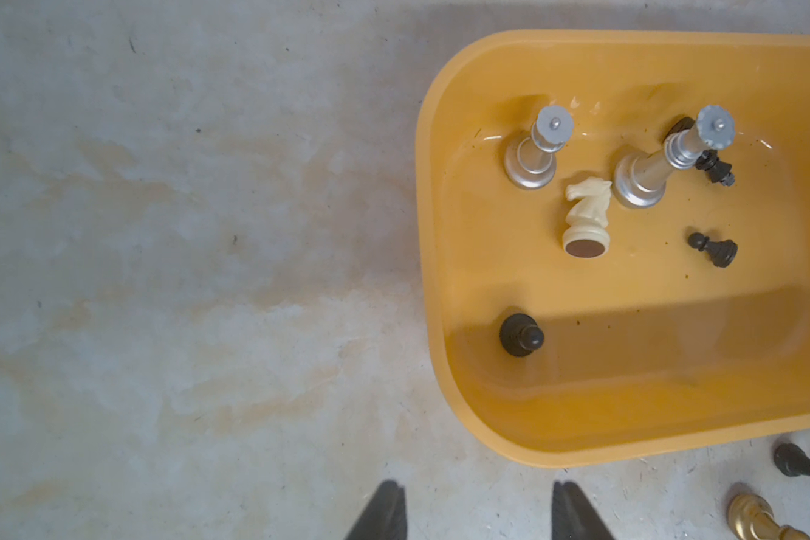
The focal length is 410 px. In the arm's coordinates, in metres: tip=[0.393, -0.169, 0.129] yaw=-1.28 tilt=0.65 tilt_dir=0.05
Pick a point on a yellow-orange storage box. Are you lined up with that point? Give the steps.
Yellow-orange storage box: at (691, 41)
Going straight down, the gripper lands at: (424, 405)
Gap right in the image ≈ 0.110 m
Gap up in the image ≈ 0.151 m
Image right, in the arm's axes = (cos(yaw), sin(yaw)) = (cos(-1.28), sin(-1.28)) = (0.287, -0.958)
Image up, in the arm's axes = (-sin(yaw), cos(yaw)) = (0.958, 0.287)
Move = gap right · image right + gap up · image up = 0.110 · (0.287, -0.958) + 0.151 · (0.958, 0.287) = (0.176, -0.062) m
Target = tip + move = (0.393, -0.169) + (0.176, -0.062) = (0.569, -0.231) m
Distance to move = √(0.176² + (-0.062)²) = 0.187 m
Lined up (within 0.02 m)? 0.187 ≥ 0.02, so no
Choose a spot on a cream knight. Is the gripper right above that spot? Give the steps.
Cream knight: at (586, 213)
Going straight down, the gripper lands at: (424, 405)
Gap right in the image ≈ 0.083 m
Gap up in the image ≈ 0.091 m
Image right, in the arm's axes = (cos(yaw), sin(yaw)) = (cos(-1.28), sin(-1.28)) = (0.287, -0.958)
Image up, in the arm's axes = (-sin(yaw), cos(yaw)) = (0.958, 0.287)
Move = gap right · image right + gap up · image up = 0.083 · (0.287, -0.958) + 0.091 · (0.958, 0.287) = (0.111, -0.053) m
Target = tip + move = (0.393, -0.169) + (0.111, -0.053) = (0.504, -0.222) m
Distance to move = √(0.111² + (-0.053)²) = 0.123 m
Lined up (within 0.02 m)? 0.123 ≥ 0.02, so no
